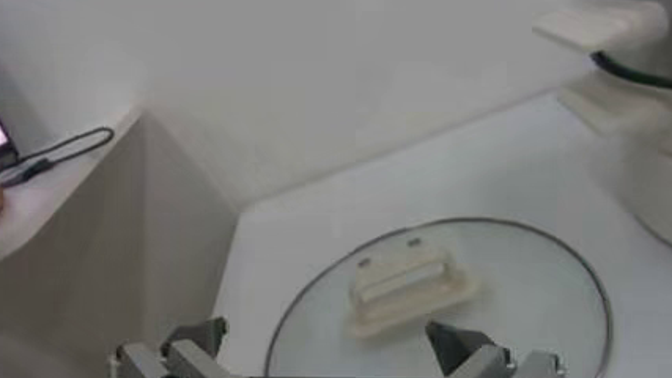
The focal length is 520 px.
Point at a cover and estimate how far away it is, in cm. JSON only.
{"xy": [439, 304], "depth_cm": 39.9}
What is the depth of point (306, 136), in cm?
72.0
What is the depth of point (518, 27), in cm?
64.4
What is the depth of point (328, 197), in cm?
68.6
